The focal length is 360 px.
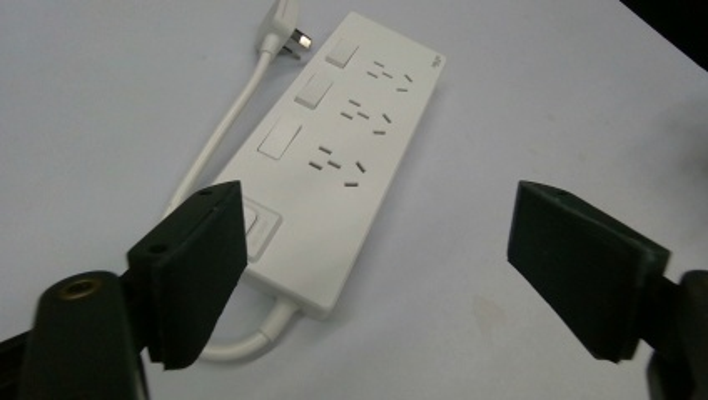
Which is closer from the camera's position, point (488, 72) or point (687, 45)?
point (488, 72)

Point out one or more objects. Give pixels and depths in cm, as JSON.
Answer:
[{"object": "strip", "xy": [334, 157], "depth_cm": 21.3}, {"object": "plug", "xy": [284, 25], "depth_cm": 24.7}]

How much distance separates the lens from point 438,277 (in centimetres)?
21.9

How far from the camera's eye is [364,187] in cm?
20.8

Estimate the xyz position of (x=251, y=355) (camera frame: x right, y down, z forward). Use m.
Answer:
(-0.051, 0.077, 0.179)

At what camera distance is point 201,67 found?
255 millimetres

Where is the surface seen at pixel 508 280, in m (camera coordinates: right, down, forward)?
(0.097, 0.051, 0.228)

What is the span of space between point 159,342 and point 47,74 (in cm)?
24.7

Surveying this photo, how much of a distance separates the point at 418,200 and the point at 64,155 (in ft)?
0.697

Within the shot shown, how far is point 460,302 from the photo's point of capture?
214 mm

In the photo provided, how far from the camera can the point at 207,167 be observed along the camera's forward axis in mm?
221

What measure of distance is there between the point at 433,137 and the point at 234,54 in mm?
159

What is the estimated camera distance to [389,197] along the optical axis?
236mm

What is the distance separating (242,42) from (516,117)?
22.6 cm

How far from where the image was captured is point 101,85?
23.1 centimetres

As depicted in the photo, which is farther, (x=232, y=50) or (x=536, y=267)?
(x=232, y=50)

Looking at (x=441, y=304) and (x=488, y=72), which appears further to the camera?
(x=488, y=72)

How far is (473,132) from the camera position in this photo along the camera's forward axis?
0.279 meters
